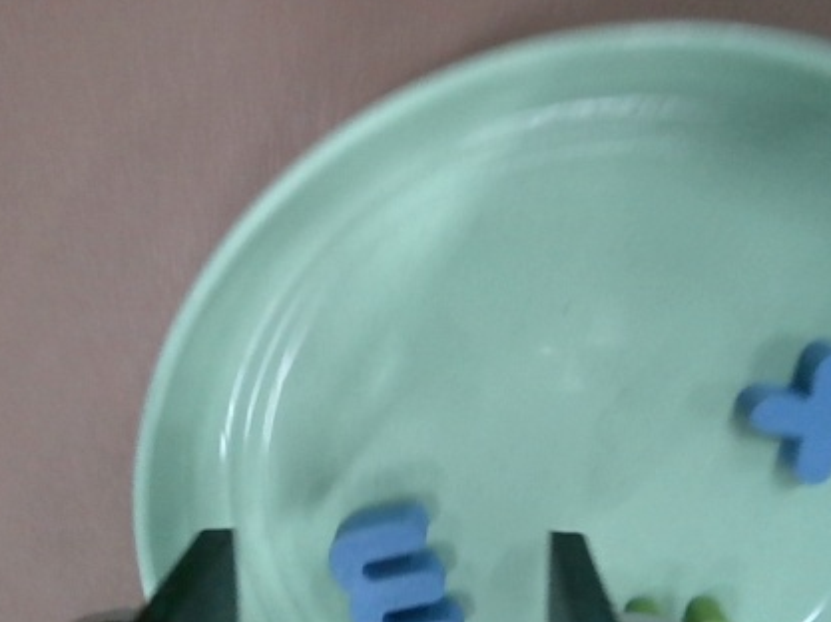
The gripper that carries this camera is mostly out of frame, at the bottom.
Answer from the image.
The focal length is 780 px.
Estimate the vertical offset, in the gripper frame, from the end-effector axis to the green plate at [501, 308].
up 6.1 cm
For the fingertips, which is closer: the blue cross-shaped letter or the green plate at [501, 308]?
the green plate
